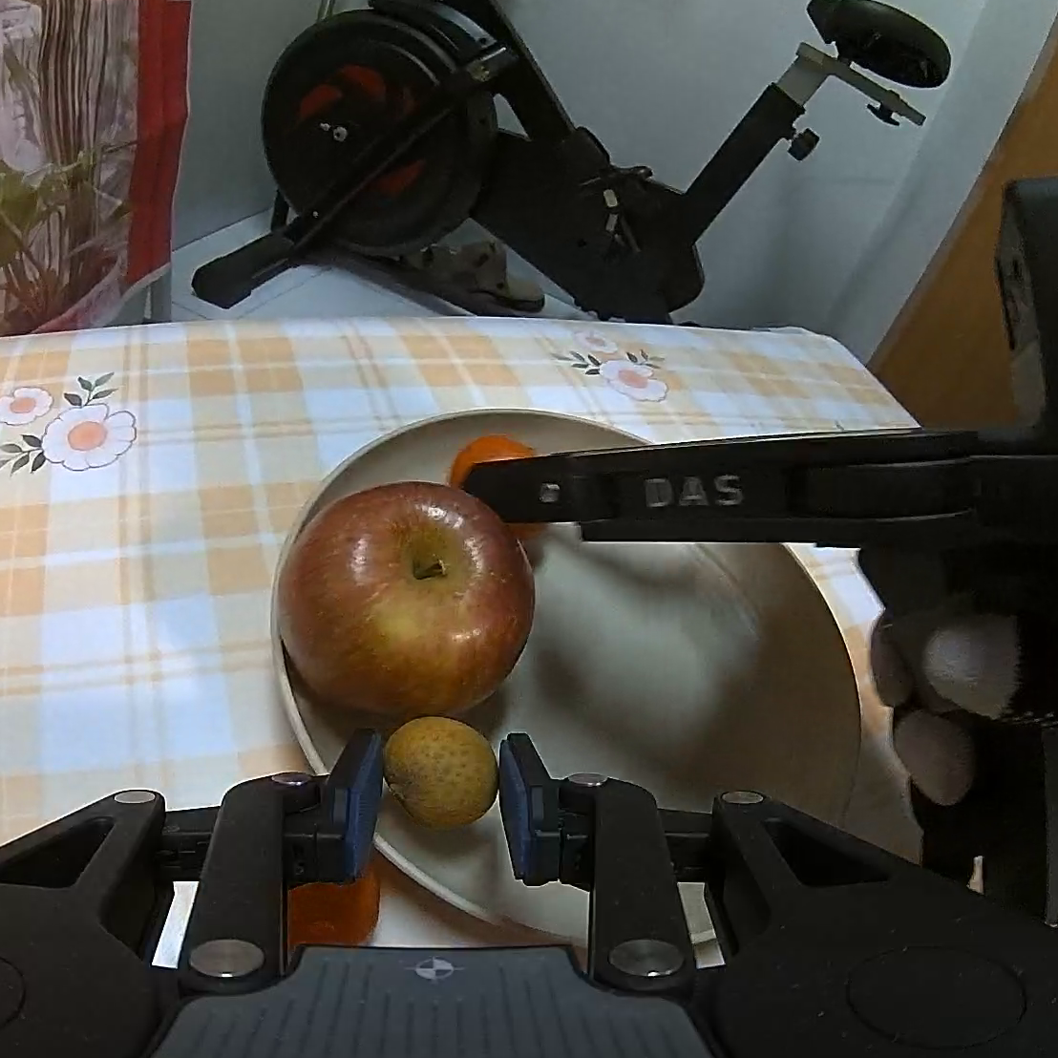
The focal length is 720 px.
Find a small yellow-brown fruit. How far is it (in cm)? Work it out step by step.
Position in the image: (437, 766)
Endpoints: (440, 717), (440, 827)
Size in the image = 827 - 717 = 110 px
Actual size ≈ 2.4 cm
Distance = focal length * actual size / size in the image = 720 * 2.4 / 110 = 15.7 cm
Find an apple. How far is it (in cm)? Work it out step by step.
Position in the image: (405, 593)
Endpoints: (278, 605), (534, 595)
Size in the image = sqrt((534 - 278)^2 + (605 - 595)^2) = 256 px
Actual size ≈ 6.4 cm
Distance = focal length * actual size / size in the image = 720 * 6.4 / 256 = 18.0 cm
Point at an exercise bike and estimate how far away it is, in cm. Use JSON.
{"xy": [384, 140], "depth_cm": 104.5}
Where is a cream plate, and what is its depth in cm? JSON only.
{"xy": [687, 671], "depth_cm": 23.9}
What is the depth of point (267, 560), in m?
0.235
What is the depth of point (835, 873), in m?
0.075
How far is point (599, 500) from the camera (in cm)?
15.5
